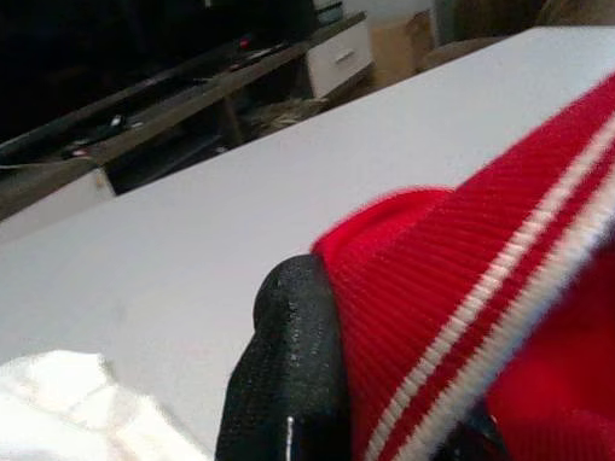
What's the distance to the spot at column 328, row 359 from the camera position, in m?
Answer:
0.062 meters.
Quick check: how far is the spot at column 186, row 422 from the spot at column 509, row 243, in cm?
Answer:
25.0 centimeters.
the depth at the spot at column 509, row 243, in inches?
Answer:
2.2 inches.
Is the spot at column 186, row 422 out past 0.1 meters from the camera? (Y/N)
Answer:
Y.
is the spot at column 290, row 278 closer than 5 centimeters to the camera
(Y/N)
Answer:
N.
